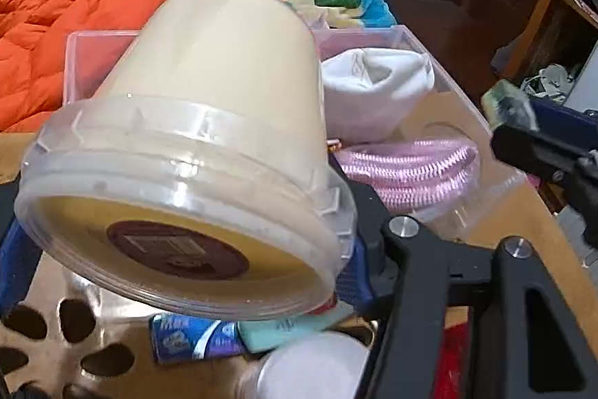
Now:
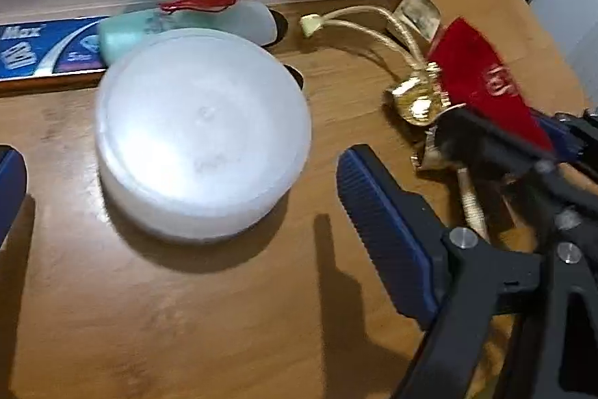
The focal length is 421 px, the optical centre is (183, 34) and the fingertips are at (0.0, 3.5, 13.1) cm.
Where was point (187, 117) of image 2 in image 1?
[314, 396]
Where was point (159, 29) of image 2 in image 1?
[285, 326]
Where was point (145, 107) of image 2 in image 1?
[289, 391]
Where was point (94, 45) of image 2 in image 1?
[232, 333]
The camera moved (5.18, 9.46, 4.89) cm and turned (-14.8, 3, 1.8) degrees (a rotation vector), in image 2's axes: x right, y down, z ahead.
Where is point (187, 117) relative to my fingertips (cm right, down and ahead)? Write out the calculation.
Same point in image 1: (314, 396)
Lens distortion: too large to triangulate
Estimated depth: about 11.4 cm
Right of the camera = (x - centre x) * depth / focal length = (187 - 183) * 11.4 / 421 = 0.1 cm
Down from the camera = (y - centre y) * depth / focal length = (117 - 34) * 11.4 / 421 = 2.2 cm
From the fingertips = (right, down, depth) - fingertips = (0.1, 2.2, 11.4) - (0.0, 3.5, 13.1) = (0.1, -1.3, -1.7) cm
Is that point where the fingertips would close? maybe
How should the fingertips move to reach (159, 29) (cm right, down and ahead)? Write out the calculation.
Same point in image 1: (285, 326)
Lens distortion: too large to triangulate
Estimated depth: about 14.8 cm
Right of the camera = (x - centre x) * depth / focal length = (159 - 183) * 14.8 / 421 = -0.8 cm
Down from the camera = (y - centre y) * depth / focal length = (29 - 34) * 14.8 / 421 = -0.2 cm
From the fingertips = (right, down, depth) - fingertips = (-0.8, -0.2, 14.8) - (0.0, 3.5, 13.1) = (-0.8, -3.7, 1.7) cm
Is that point where the fingertips would close? no
